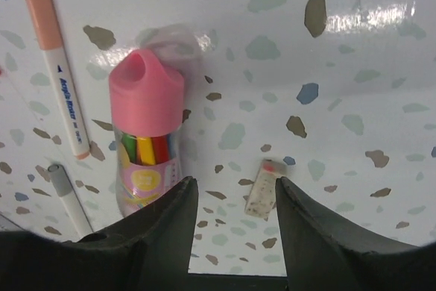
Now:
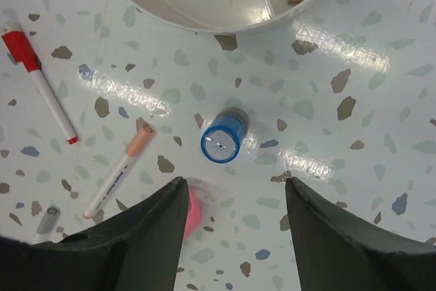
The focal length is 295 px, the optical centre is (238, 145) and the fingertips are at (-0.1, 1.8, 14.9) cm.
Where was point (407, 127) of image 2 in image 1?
out of view
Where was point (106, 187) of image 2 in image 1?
[64, 110]
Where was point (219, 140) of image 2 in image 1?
out of view
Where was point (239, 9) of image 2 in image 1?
out of view
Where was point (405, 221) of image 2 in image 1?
out of view
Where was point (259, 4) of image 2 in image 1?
out of view
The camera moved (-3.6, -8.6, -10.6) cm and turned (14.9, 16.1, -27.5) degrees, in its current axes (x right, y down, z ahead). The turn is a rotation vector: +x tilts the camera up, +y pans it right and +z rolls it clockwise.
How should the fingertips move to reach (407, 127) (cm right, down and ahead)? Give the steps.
Same point in image 1: out of view, so can't triangulate
Depth ≈ 24.0 cm
Right of the camera ≈ 13.9 cm
Down from the camera ≈ -1.4 cm
Offset = (right, down, depth) - fingertips = (13.9, -1.4, 24.0) - (-0.1, 1.8, 14.9) = (14.0, -3.2, 9.1) cm
Between the fingers? no
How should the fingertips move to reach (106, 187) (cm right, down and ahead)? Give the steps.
Same point in image 1: (64, 110)
Lens distortion: small
With the camera's turn undone = (64, 110) rotated by (-14.9, -16.1, 27.5) degrees = (-33, 72)
Parallax in x = -33 - 106 = -139 px
Pixels from centre = -33 - 238 = -271 px
Depth = (focal length × move right - pixels from centre × move ahead) / parallax = (295 × (-3.6) - (-271) × (-10.6)) / (-139) = (-1062 - 2872.6) / (-139) = -3934.6 / (-139) = 28.3 cm
Right of the camera ≈ -12.8 cm
Down from the camera ≈ 4.1 cm
Offset = (right, down, depth) - fingertips = (-12.8, 4.1, 28.3) - (-0.1, 1.8, 14.9) = (-12.7, 2.3, 13.4) cm
Between the fingers? no
